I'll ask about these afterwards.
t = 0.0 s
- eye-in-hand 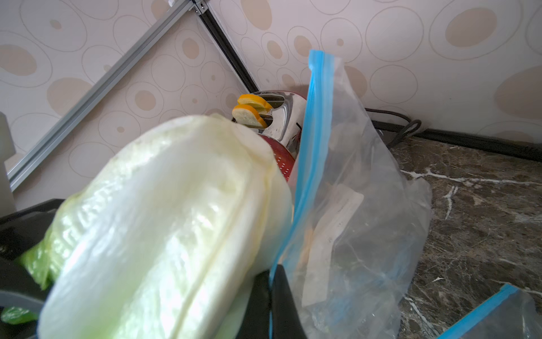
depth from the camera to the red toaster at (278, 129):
439 millimeters
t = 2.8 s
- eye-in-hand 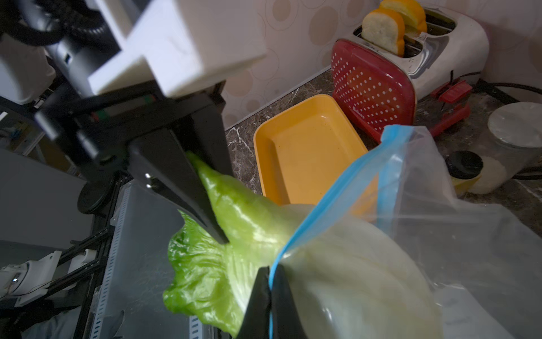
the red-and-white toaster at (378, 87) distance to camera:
363 millimeters
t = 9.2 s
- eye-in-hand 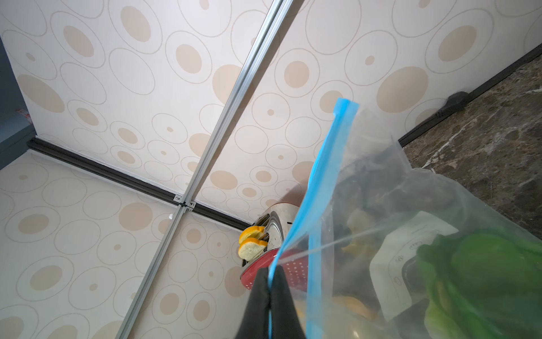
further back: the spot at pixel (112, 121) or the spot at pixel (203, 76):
the spot at pixel (112, 121)
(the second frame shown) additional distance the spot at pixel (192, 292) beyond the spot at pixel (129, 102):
38 millimeters
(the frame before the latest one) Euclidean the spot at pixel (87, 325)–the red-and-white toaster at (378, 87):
1017 millimeters
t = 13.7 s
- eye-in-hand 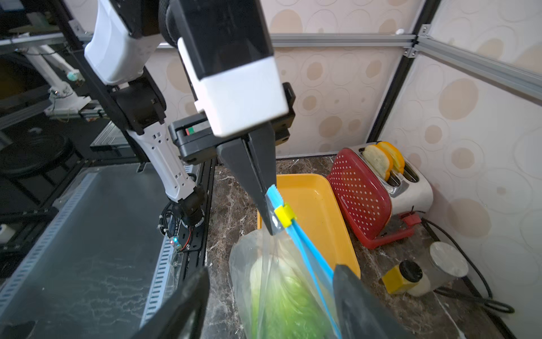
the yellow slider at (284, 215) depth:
133 millimeters
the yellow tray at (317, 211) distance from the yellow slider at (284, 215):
548 millimeters
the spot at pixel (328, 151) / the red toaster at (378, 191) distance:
468 millimeters
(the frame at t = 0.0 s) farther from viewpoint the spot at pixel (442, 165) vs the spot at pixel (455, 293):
the spot at pixel (442, 165)
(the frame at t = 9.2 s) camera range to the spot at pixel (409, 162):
452 millimeters
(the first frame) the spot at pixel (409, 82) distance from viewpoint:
425 millimeters
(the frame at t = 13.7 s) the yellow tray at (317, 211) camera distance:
649 millimeters
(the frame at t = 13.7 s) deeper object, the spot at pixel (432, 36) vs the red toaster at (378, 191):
the spot at pixel (432, 36)
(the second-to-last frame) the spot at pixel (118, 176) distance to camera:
727 millimeters
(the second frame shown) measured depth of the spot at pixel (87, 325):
596 millimeters
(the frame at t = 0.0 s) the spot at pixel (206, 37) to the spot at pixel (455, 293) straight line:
894 millimeters
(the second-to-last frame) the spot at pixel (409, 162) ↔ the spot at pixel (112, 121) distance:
831 millimeters
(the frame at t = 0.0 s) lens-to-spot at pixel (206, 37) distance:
669 millimeters
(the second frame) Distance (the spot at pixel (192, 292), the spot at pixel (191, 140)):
103 millimeters
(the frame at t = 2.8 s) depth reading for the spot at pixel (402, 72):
320 millimeters
